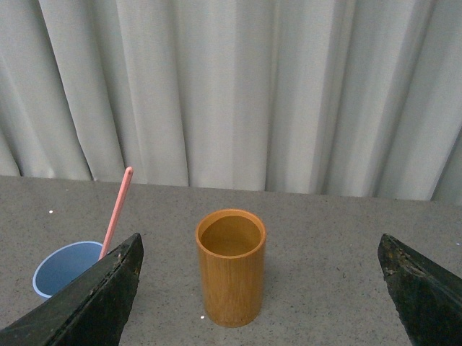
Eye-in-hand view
How far up or down in the gripper frame must the TCP shift to be aligned with the squat brown-orange bamboo-look cylindrical holder at (229, 267)?
A: 17 centimetres up B: 17 centimetres down

B

How far forward is the squat brown-orange bamboo-look cylindrical holder at (229, 267), measured from the fingertips along where the gripper points?
A: 9 centimetres B: 21 centimetres C: 32 centimetres D: 14 centimetres

D

Give the horizontal offset in the image from the fingertips to the squat brown-orange bamboo-look cylindrical holder at (229, 267). No need to be exact.

1 centimetre left.

